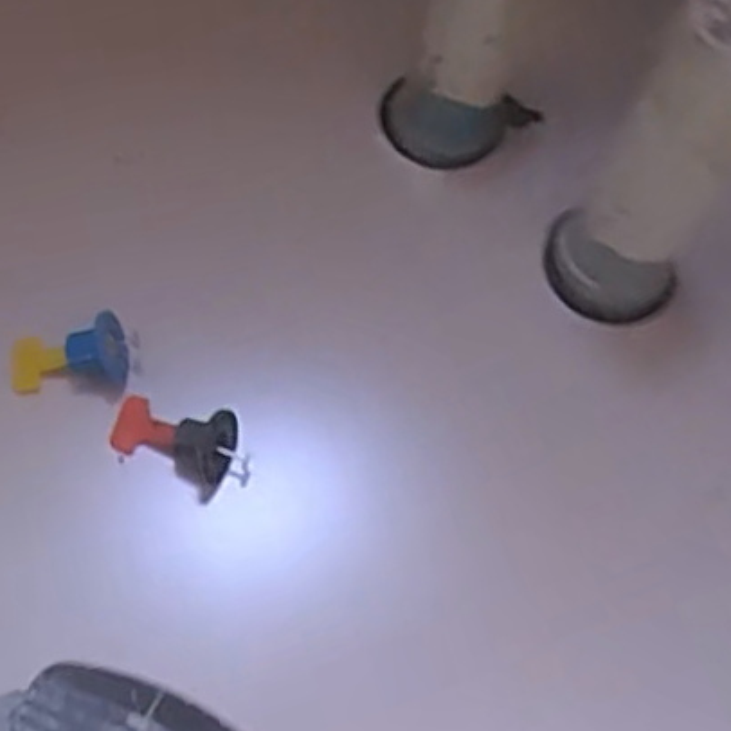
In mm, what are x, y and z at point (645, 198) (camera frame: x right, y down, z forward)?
(115, -71, 466)

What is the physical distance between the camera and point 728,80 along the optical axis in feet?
1.309

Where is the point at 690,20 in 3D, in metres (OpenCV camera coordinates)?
(0.116, -0.126, 0.404)

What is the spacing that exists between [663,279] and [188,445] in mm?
241

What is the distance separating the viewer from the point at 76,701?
1.036 feet

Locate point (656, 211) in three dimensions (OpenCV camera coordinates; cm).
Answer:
(12.0, -6.6, 46.8)

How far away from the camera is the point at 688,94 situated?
16.42 inches

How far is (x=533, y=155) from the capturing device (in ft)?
1.799

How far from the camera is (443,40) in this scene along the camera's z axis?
0.495 m

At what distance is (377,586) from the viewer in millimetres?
657

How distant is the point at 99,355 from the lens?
47.5 centimetres

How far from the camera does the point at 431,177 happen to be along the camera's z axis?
562 mm

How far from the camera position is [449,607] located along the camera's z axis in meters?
0.647

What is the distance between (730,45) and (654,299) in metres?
0.161
